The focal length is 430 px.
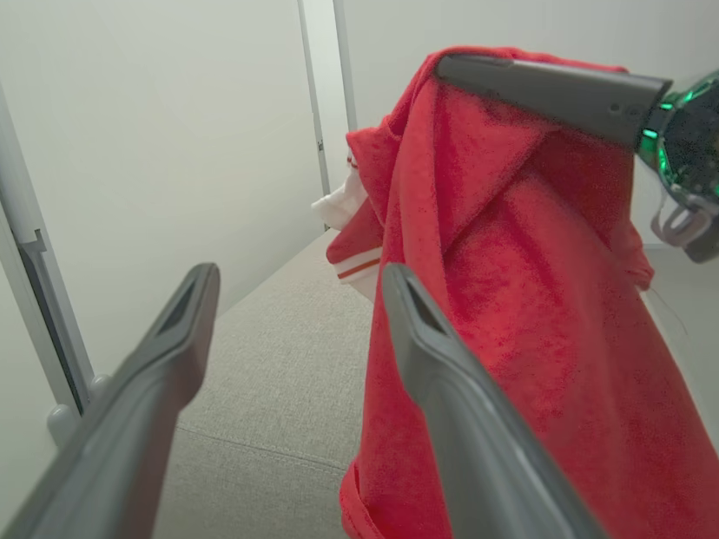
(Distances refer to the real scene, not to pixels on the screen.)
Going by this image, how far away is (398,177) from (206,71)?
2.967ft

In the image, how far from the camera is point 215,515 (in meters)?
0.386

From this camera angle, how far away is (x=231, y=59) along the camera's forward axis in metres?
0.986

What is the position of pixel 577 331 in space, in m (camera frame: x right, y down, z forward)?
(0.076, 0.021, 0.157)

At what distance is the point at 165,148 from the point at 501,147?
0.793 metres

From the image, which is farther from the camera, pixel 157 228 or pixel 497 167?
pixel 157 228

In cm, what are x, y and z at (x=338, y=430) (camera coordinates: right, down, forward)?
(-1.8, 13.6, 36.8)

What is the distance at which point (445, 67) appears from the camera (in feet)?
0.563

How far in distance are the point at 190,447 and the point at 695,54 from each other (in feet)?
3.586

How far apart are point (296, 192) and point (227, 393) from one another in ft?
3.241

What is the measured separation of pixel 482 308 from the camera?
6.56 inches

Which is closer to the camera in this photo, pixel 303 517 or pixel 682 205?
pixel 682 205

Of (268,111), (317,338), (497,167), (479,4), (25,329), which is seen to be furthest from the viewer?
(268,111)

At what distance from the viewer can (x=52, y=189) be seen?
0.583 metres

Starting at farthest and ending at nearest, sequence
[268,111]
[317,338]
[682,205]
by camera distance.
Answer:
[268,111], [317,338], [682,205]

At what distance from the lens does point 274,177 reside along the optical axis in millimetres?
1210

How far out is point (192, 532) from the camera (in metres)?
0.407

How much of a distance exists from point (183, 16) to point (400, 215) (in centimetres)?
91.1

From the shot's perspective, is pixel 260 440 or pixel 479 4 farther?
pixel 479 4

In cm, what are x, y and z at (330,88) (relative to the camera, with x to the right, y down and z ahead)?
(-8.5, -54.4, 124.2)

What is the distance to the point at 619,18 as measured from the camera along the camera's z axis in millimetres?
878

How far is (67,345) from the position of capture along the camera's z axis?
0.623 metres

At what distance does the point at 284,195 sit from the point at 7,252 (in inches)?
32.08
